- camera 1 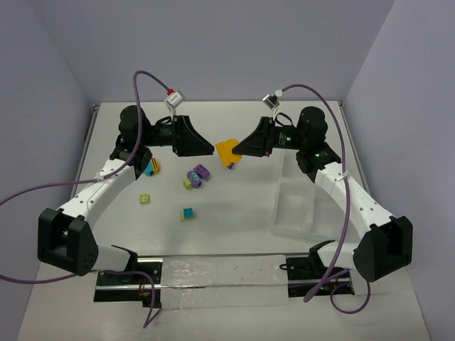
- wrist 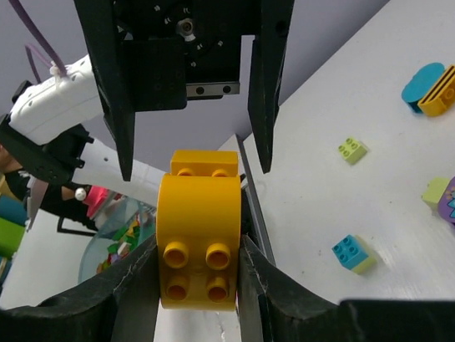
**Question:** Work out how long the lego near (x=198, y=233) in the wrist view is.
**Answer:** 3.0 in

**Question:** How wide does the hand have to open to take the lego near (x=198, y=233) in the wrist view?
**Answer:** 1.3 in

